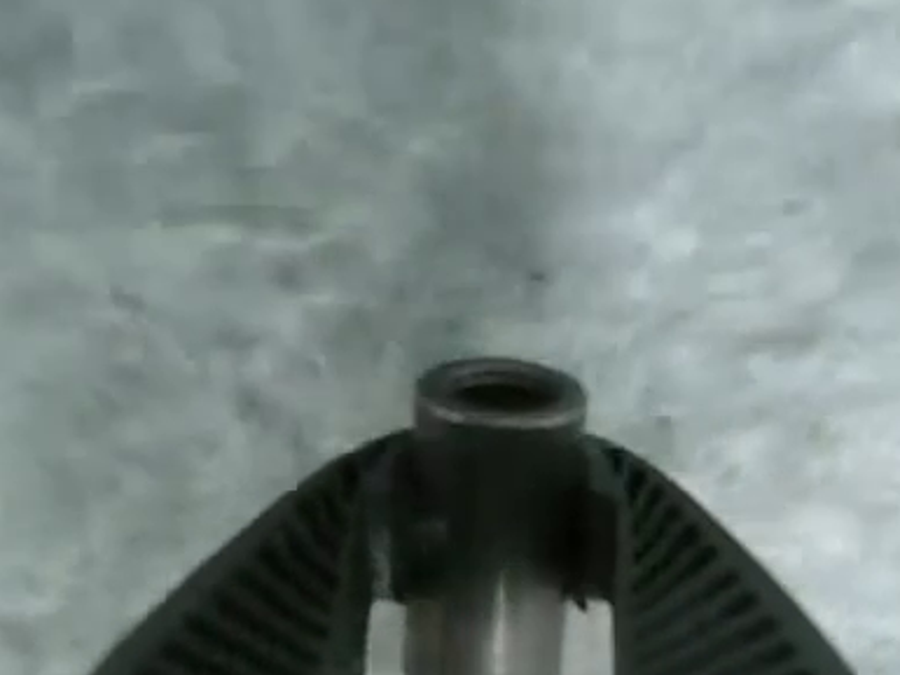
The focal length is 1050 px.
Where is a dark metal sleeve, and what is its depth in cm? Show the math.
Position in the image: (494, 524)
Opposite edges: (419, 533), (569, 539)
Size in the image = √((569 − 419)² + (539 − 533)²) = 150 px
Actual size ≈ 1.6 cm
Depth = focal length × actual size ÷ size in the image = 1050 × 1.6 ÷ 150 = 11.2 cm
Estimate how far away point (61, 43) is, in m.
0.135
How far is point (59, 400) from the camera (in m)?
0.146
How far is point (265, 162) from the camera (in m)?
0.138
